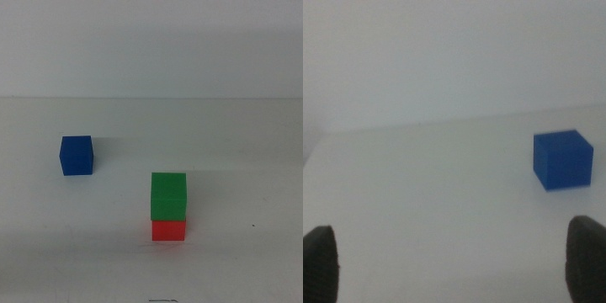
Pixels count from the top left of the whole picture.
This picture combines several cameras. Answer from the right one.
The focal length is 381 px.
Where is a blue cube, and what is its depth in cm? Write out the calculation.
Pixel: (563, 159)
Edges: (533, 163), (592, 156)
Size in pixels = sqrt((592 - 533)^2 + (163 - 156)^2) = 59 px
Actual size ≈ 7.0 cm
Distance = focal length * actual size / size in pixels = 381 * 7.0 / 59 = 45.2 cm
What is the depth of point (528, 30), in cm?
58.5
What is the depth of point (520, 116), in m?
0.641
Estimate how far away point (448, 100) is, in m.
0.636
